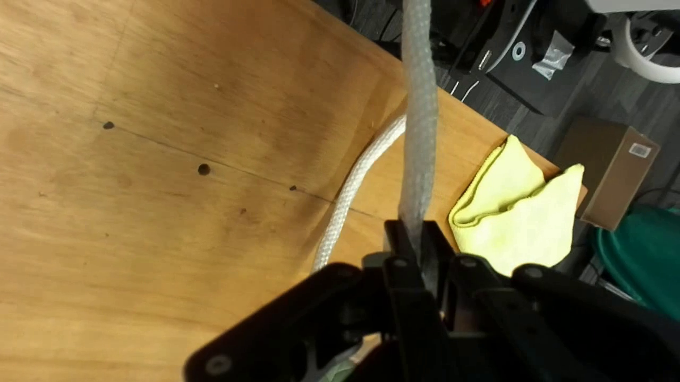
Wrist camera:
Input: Depth check: is point (595, 266) in front of point (145, 66) from the camera's point of view? Write 1 for yes and 0 for no.
Output: 0
Input: What's the camera depth reading for point (100, 275)? Measure in inches. Digits only.
Output: 11.8
Input: camera to point (282, 59) distance pls
Measure in inches. Digits only.
Output: 12.0
Input: From the camera's point of view, is point (647, 305) more than 30 in away? Write 1 for yes and 0 for no.
Output: 1
Input: Let me know the depth of point (164, 203). Measure in inches. Digits only.
Output: 11.9
Input: the depth at point (656, 159)? Measure in inches. Digits only.
Output: 97.7
Input: Judging from the image, how far is point (656, 159) from point (145, 66)? Measure in inches. Digits only.
Output: 121.3
